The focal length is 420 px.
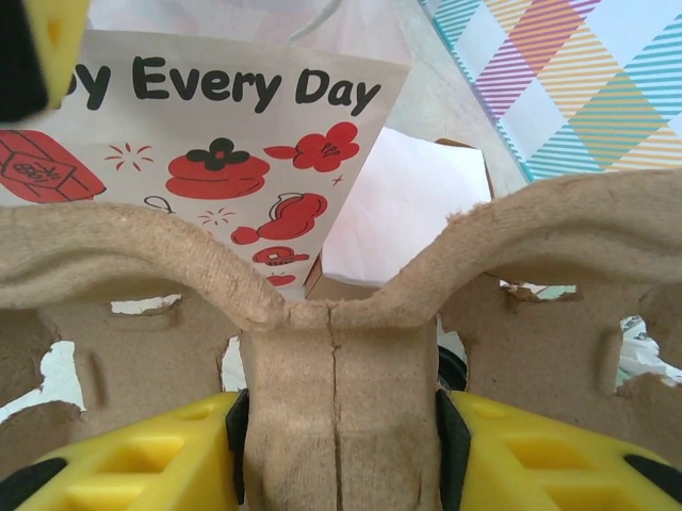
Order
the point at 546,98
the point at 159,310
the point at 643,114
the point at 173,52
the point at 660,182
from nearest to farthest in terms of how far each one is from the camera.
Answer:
the point at 660,182
the point at 159,310
the point at 173,52
the point at 643,114
the point at 546,98

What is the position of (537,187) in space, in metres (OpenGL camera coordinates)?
(0.030, 0.010, -0.062)

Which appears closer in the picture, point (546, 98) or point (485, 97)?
point (546, 98)

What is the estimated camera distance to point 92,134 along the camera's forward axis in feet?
0.619

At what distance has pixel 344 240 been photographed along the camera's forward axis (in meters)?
0.392

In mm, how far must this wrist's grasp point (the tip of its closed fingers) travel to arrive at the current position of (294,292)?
326

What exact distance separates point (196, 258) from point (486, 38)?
2.482ft

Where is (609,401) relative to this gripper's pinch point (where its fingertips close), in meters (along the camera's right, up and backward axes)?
(0.061, 0.002, -0.002)

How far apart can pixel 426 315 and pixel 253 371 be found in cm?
3.1

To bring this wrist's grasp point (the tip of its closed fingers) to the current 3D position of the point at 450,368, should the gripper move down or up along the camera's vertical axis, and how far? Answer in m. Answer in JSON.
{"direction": "down", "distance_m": 0.060}

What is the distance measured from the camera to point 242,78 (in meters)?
0.186

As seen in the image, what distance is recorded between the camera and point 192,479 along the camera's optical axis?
61 mm

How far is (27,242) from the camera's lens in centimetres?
6.5

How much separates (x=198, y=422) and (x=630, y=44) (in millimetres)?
624

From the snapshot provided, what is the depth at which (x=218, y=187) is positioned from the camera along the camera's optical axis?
24.4 centimetres

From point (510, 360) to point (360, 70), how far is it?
0.154 metres

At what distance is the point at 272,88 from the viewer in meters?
0.194

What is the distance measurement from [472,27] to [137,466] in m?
0.801

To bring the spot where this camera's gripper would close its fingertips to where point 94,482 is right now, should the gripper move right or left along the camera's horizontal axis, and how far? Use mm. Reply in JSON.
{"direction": "left", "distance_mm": 35}

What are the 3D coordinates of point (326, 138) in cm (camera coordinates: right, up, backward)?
(-0.5, 6.5, -23.0)

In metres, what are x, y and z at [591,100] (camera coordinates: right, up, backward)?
(0.333, 0.204, -0.540)

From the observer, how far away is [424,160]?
1.560 ft

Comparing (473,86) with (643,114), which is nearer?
(643,114)

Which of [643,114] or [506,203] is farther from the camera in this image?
[643,114]

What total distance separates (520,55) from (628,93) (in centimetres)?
17.9

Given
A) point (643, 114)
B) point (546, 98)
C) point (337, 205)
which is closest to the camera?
point (337, 205)

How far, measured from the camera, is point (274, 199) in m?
0.271
